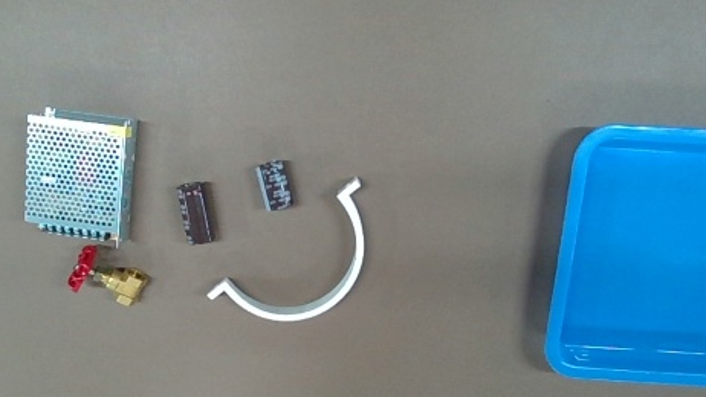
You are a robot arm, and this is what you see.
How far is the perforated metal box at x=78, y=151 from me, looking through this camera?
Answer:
58.4cm
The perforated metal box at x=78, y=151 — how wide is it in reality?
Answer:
10.5cm
